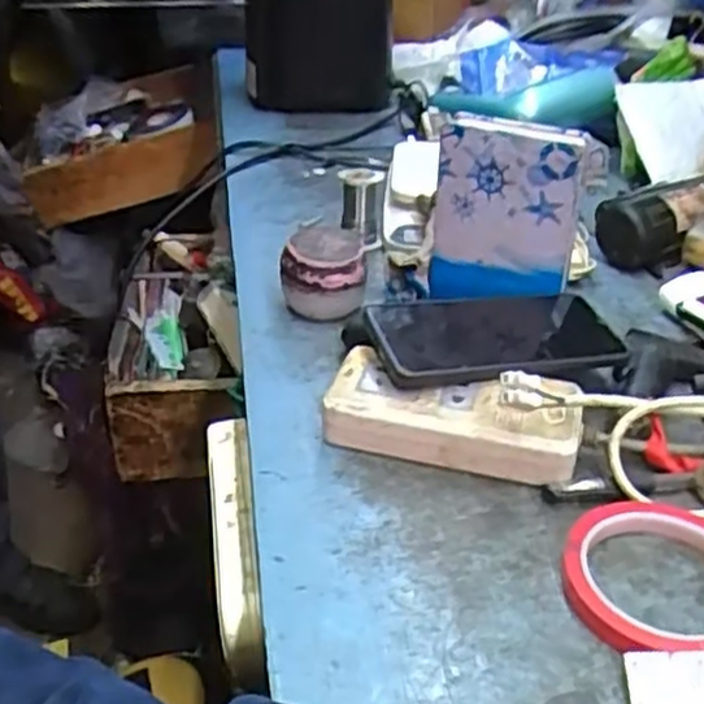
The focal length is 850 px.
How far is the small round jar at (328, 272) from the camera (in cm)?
63.3
